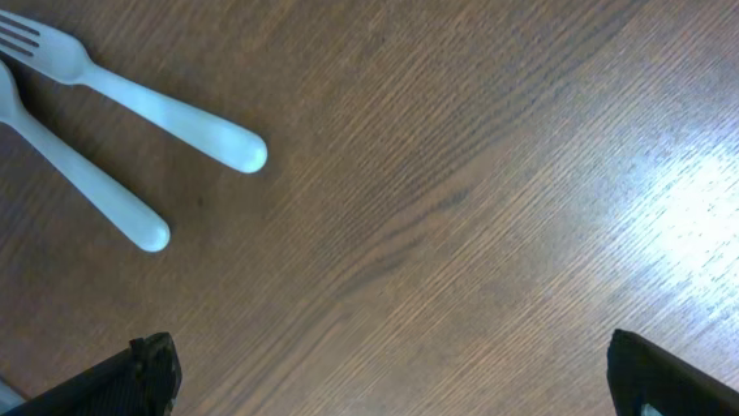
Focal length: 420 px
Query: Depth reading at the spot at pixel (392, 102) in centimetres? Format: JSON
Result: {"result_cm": 22.1}
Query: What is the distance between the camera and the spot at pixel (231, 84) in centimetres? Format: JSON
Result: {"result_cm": 22.8}
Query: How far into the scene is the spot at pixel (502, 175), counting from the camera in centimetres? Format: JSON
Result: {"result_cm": 22.3}
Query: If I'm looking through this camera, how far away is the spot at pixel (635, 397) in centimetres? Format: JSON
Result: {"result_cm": 8.3}
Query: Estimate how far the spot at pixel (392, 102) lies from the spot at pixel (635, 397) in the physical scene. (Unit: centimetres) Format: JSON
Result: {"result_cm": 17.2}
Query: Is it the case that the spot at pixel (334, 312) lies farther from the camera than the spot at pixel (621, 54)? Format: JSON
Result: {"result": true}
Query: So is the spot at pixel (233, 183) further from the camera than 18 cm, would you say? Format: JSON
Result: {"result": true}
